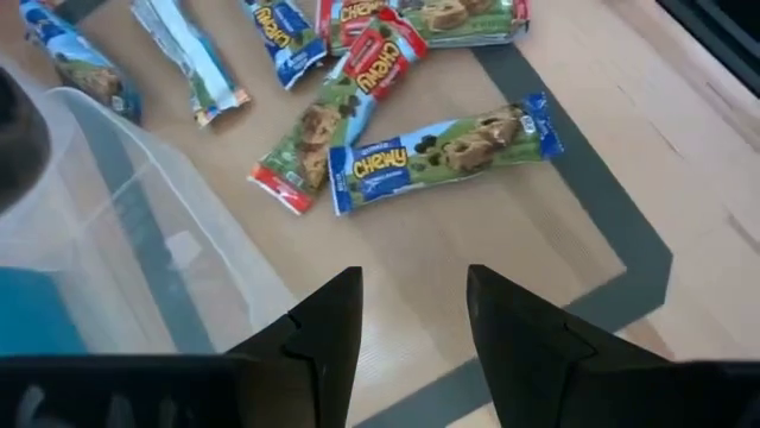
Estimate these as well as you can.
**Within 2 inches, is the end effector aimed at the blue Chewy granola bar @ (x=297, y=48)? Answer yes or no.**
no

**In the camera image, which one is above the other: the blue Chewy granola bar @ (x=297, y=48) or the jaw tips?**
the blue Chewy granola bar @ (x=297, y=48)

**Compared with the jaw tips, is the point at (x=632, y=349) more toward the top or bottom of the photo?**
bottom

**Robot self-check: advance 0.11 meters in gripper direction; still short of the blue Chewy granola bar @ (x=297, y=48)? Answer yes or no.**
yes

